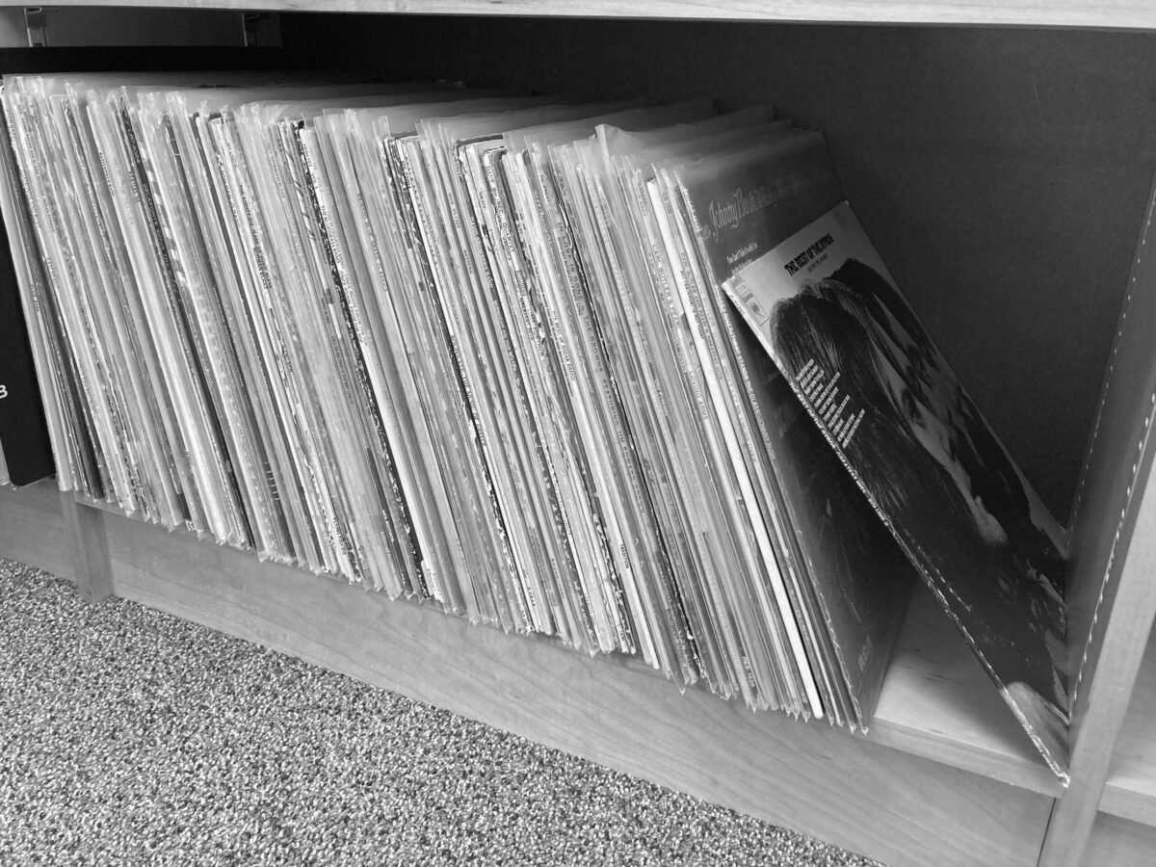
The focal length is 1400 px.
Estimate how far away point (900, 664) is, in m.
0.770
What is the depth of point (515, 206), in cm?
69.9
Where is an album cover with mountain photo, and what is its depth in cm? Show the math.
Position in the image: (919, 457)
Endpoints: (790, 239), (1063, 775)
Span in pixels = sqrt((1063 - 790)**2 + (775 - 239)**2) = 602 px
Real span ~ 33.0 cm
Depth = focal length * real span / span in pixels = 1400 * 33.0 / 602 = 76.7 cm
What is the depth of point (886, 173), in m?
0.952
